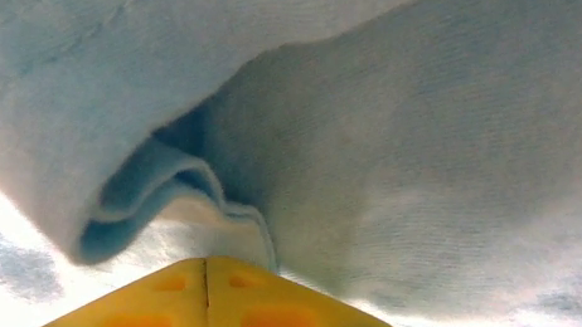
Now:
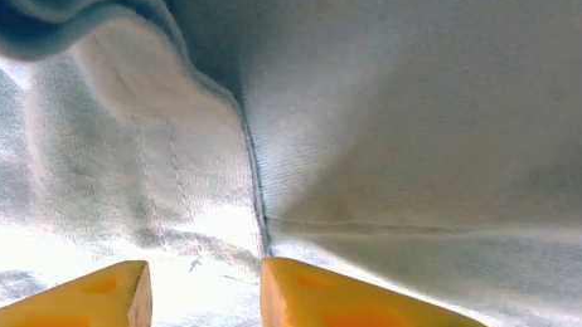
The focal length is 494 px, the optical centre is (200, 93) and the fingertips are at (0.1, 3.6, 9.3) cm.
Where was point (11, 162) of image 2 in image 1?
[37, 251]
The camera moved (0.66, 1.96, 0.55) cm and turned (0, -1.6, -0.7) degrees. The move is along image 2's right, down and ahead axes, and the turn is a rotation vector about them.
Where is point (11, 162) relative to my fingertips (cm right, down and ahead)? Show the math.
In image 1: (37, 251)
Lens distortion: small
Without the rotation = (37, 251) rotated by (0, 1.6, 0.7) degrees = (50, 248)
Disparity in y = 248 - 162 = 86 px
Pixels from centre = 248 - 93 = 155 px
Depth = (focal length · move down - pixels from centre · move ahead) / disparity = (494 · 1.96 - 155 · 0.55) / 86 = (968.24 - 85.25) / 86 = 882.99 / 86 = 10.3 cm
Right of the camera = (x - centre x) · depth / focal length = (11 - 200) · 10.3 / 494 = -3.9 cm
Down from the camera = (y - centre y) · depth / focal length = (162 - 93) · 10.3 / 494 = 1.4 cm
Offset = (right, down, depth) - fingertips = (-3.9, 1.4, 10.3) - (0.1, 3.6, 9.3) = (-4.0, -2.2, 1.0) cm
Between the fingers? no
